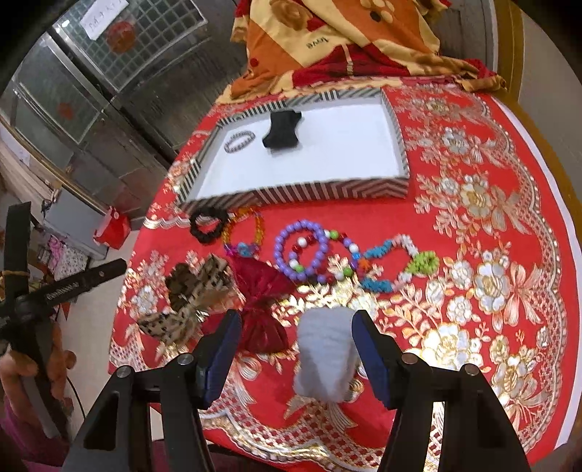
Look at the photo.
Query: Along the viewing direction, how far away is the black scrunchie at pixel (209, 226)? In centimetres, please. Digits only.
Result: 31.5
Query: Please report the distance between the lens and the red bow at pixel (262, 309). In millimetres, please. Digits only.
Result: 222
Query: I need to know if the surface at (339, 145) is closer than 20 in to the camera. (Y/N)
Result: Y
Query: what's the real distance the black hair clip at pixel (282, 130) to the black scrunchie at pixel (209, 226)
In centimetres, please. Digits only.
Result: 18.4
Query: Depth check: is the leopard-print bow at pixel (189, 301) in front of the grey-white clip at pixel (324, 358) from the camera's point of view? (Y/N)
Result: N
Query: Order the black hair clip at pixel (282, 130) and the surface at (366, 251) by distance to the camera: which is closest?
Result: surface at (366, 251)
